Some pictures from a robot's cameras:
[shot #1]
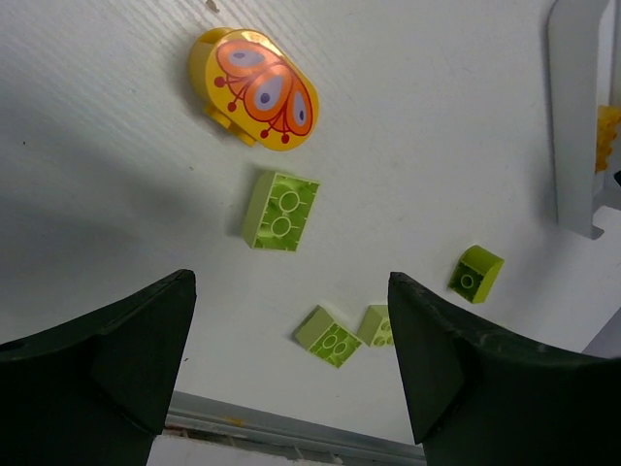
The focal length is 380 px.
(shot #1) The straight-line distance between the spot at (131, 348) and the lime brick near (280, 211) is 14 cm.
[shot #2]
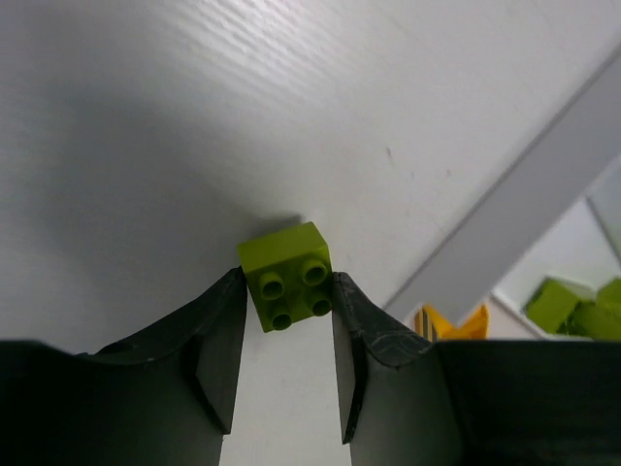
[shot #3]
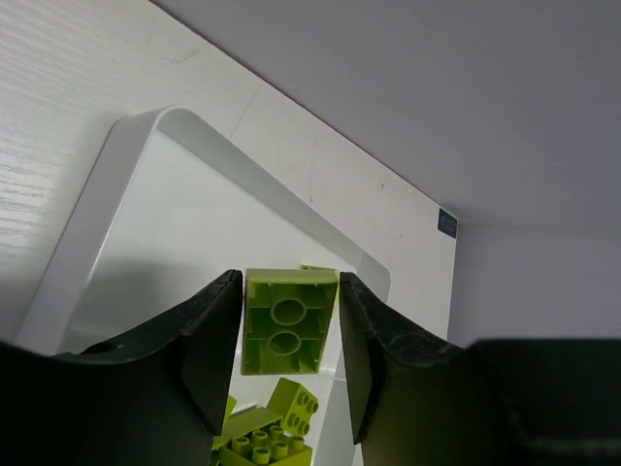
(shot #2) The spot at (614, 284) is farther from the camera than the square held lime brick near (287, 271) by 15 cm.
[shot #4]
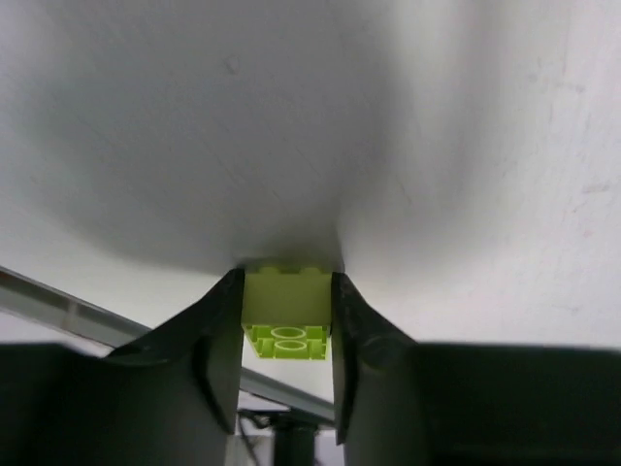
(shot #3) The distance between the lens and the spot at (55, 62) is 16 cm.
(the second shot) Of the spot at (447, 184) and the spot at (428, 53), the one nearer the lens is the spot at (428, 53).
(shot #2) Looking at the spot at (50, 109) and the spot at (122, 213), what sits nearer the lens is the spot at (50, 109).
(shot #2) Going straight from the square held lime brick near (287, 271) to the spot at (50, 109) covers 9 cm.
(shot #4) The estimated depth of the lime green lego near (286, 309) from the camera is 13 cm.
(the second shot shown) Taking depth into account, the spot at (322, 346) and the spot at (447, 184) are 10 cm apart.
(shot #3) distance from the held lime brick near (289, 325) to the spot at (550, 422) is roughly 12 cm
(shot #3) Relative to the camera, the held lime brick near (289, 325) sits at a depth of 15 cm.
